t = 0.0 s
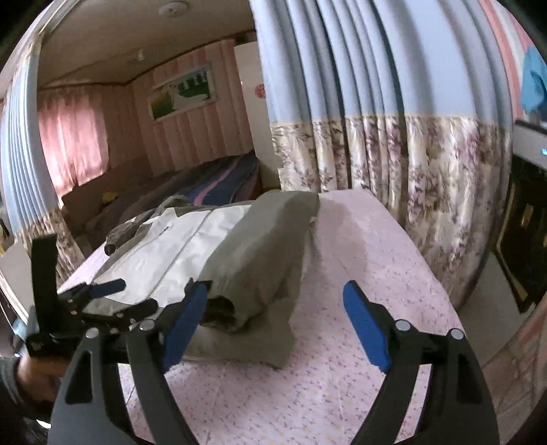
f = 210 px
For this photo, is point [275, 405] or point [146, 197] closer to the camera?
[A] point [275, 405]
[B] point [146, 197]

A

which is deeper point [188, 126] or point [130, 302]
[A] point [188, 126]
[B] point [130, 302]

A

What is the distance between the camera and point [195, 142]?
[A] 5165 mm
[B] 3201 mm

B

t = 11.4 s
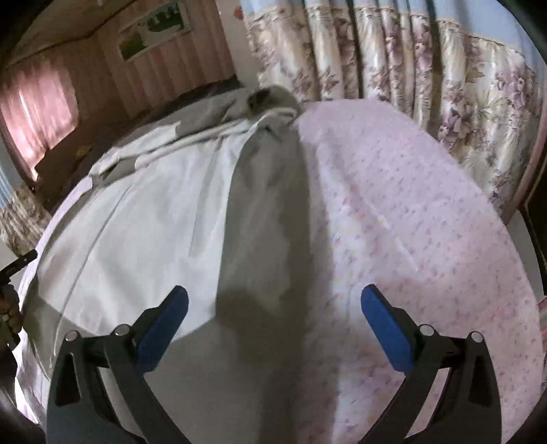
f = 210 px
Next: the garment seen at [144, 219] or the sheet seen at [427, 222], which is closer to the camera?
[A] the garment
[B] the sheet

B

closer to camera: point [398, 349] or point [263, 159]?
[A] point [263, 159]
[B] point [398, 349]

B

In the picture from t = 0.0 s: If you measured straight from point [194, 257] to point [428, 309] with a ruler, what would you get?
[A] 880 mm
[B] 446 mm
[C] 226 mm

B

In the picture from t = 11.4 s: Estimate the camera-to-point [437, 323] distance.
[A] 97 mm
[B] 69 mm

A

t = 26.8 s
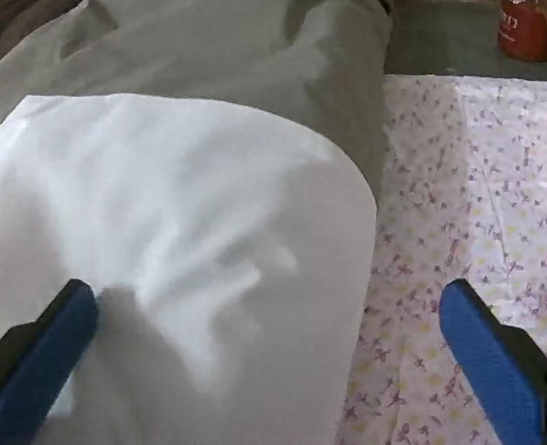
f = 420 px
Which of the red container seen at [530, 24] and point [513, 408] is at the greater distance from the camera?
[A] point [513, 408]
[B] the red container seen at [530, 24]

B

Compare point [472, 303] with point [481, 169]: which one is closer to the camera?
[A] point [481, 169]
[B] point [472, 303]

B

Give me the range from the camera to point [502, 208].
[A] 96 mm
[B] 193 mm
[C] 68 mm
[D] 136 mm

B

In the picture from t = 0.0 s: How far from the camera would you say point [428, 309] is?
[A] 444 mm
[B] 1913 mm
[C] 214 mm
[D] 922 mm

C

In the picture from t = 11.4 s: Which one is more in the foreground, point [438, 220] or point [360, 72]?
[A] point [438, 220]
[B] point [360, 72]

A

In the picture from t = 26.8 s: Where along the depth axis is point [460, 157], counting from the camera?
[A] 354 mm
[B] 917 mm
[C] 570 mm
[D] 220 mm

D

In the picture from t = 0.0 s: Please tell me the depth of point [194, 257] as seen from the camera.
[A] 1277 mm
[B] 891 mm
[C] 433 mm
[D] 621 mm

C

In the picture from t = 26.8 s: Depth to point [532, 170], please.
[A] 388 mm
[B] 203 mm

B

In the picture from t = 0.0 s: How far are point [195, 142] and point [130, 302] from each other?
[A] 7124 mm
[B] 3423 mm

B

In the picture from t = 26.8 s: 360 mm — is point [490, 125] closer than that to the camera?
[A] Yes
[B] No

A

